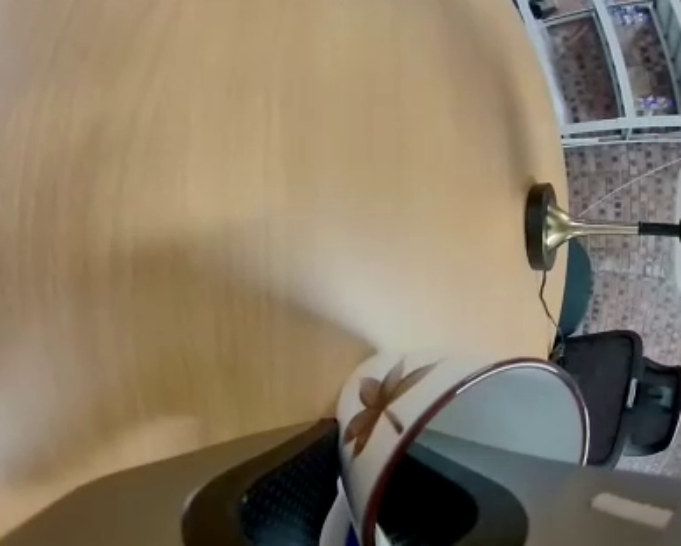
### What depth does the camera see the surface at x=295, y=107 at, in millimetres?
111 mm

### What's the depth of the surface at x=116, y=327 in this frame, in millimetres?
73 mm

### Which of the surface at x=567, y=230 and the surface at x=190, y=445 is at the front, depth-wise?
The surface at x=190, y=445

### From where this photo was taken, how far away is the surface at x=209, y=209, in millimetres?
93 mm

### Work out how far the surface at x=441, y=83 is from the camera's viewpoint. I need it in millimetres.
181 mm

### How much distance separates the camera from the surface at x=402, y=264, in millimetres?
160 mm

